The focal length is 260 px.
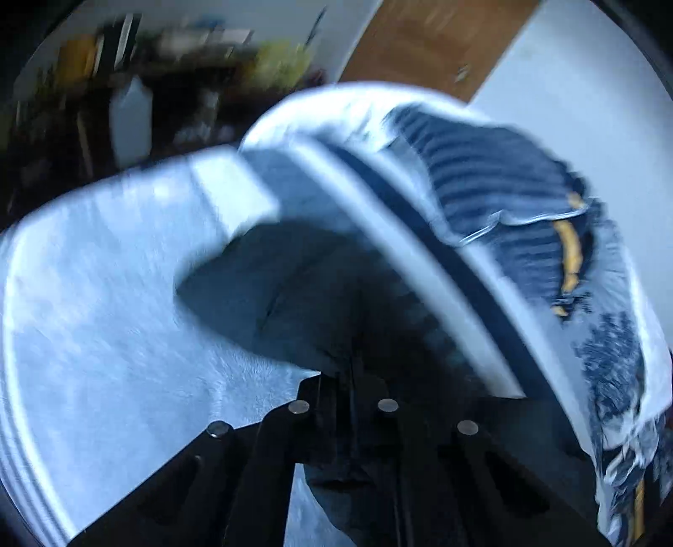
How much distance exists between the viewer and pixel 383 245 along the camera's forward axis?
0.952 feet

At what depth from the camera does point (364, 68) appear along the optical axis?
4.561ft

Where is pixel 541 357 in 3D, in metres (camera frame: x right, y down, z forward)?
(0.334, 0.109, 0.315)

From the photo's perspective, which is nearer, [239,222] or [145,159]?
[239,222]

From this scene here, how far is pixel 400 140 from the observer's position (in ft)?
1.55

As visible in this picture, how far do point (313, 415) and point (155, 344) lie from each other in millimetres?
118

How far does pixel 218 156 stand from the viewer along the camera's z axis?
0.28 metres

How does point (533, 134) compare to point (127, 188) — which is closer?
point (127, 188)

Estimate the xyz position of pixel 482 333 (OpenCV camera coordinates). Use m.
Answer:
(0.176, 0.052, 0.276)

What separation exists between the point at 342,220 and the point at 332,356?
0.581 feet

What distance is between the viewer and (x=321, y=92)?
17.17 inches

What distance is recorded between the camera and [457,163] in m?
0.39

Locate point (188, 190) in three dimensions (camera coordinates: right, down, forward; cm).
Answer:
(-15.1, -10.2, 21.9)

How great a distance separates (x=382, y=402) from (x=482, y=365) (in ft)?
0.72

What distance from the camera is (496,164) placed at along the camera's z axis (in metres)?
0.38

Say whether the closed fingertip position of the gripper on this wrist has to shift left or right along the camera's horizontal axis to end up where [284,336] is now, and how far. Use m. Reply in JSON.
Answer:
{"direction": "left", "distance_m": 0.033}

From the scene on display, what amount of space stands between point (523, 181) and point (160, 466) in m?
0.62

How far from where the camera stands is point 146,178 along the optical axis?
0.20m

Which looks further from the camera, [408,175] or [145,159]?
[145,159]

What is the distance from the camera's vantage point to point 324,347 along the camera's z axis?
0.16 meters

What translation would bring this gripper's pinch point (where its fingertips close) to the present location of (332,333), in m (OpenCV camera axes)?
(-0.003, -0.006, 0.037)

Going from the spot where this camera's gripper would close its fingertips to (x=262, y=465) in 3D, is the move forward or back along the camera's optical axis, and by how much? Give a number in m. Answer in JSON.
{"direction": "back", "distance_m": 0.077}

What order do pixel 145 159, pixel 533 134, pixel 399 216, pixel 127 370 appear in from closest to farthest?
pixel 127 370
pixel 399 216
pixel 145 159
pixel 533 134

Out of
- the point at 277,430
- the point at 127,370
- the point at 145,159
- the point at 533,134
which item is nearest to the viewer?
the point at 277,430

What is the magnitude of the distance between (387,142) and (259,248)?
1.516ft

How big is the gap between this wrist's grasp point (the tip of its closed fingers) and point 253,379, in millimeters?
59

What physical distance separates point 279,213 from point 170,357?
174 mm
